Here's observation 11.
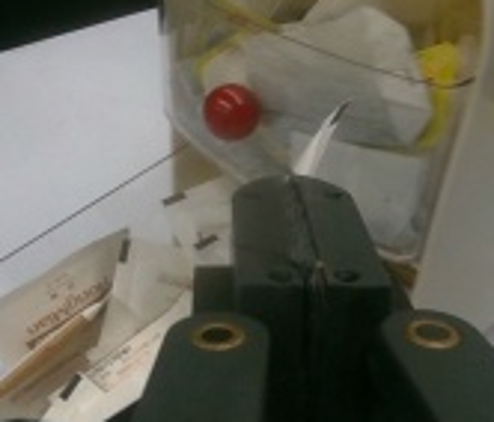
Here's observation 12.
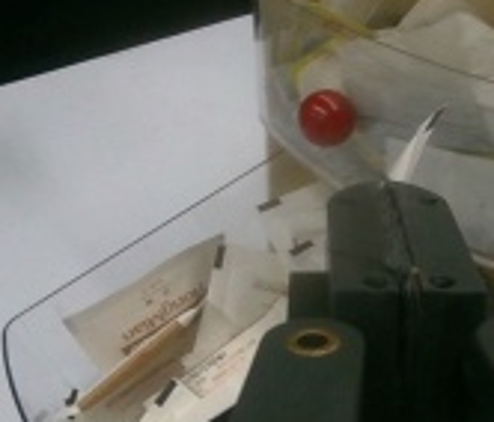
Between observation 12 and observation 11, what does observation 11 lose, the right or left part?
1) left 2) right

1) left

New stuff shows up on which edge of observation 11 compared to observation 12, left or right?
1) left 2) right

2) right

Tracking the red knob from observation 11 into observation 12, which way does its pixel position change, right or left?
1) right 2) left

1) right

